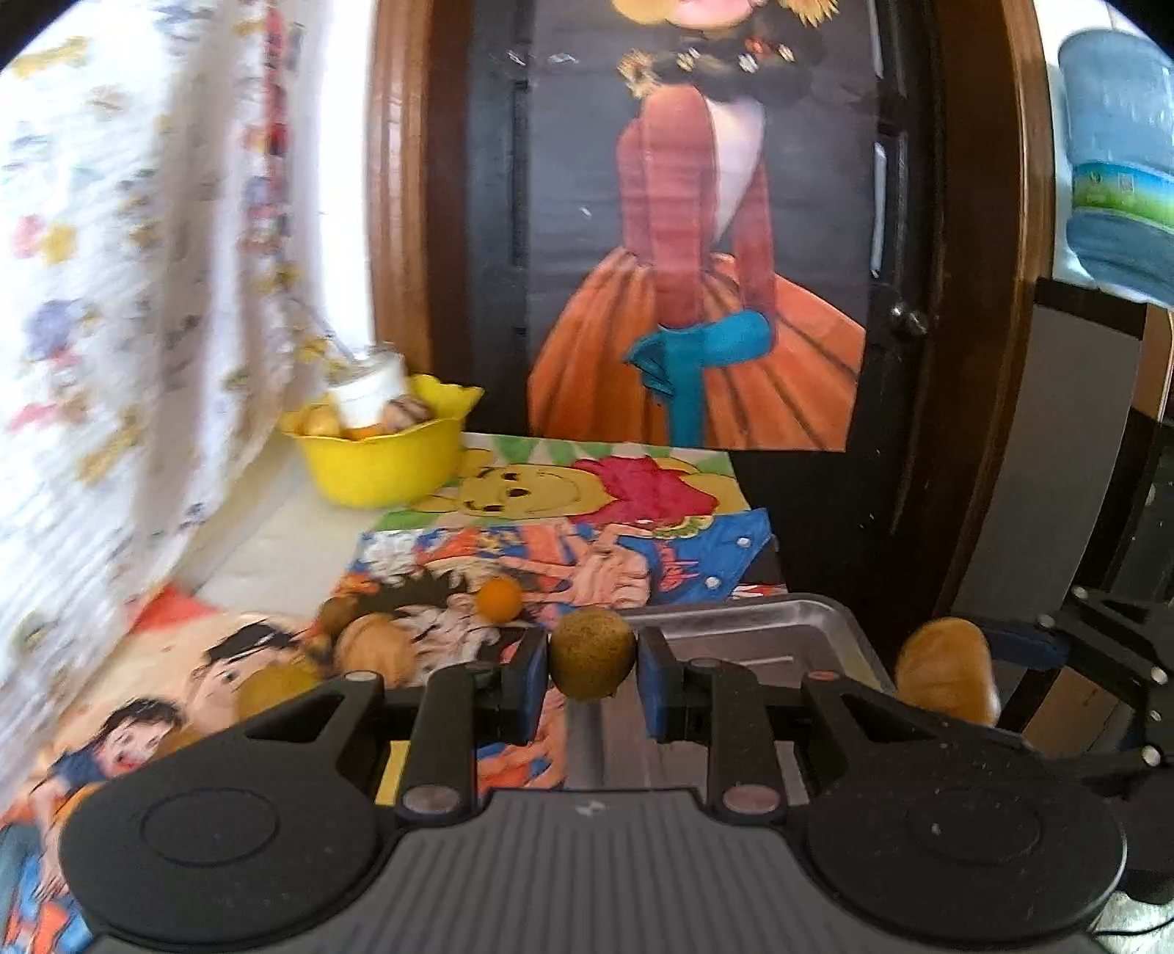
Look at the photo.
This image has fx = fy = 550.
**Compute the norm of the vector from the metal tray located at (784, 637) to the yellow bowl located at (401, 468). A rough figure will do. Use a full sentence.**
Measured point to point, the metal tray located at (784, 637) and the yellow bowl located at (401, 468) are 375 mm apart.

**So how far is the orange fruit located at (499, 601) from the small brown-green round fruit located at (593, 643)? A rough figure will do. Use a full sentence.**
Going straight from the orange fruit located at (499, 601) to the small brown-green round fruit located at (593, 643) covers 261 mm.

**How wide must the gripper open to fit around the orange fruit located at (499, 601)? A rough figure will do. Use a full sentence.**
The real-world width of the orange fruit located at (499, 601) is close to 34 mm.

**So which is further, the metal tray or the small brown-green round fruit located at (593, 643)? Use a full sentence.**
Of the metal tray and the small brown-green round fruit located at (593, 643), the one with the larger depth is the metal tray.

